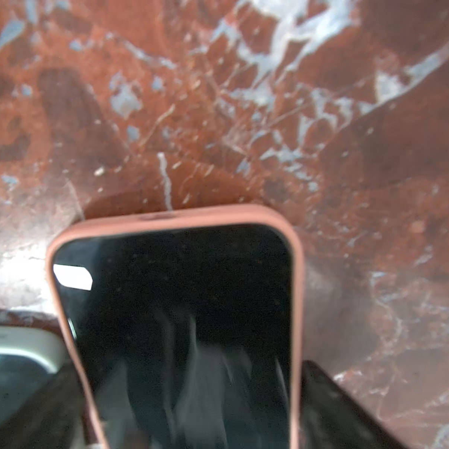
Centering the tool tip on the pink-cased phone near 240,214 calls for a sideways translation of 1.4 centimeters to the right.
